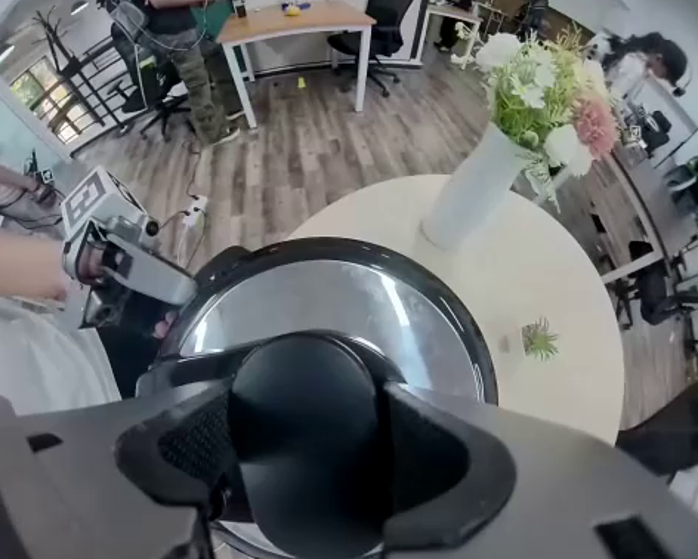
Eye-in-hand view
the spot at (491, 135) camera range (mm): 225
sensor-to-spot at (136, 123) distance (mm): 1553
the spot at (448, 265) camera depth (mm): 414
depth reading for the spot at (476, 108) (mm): 1925
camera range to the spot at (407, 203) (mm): 456
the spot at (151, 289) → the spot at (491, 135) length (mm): 394
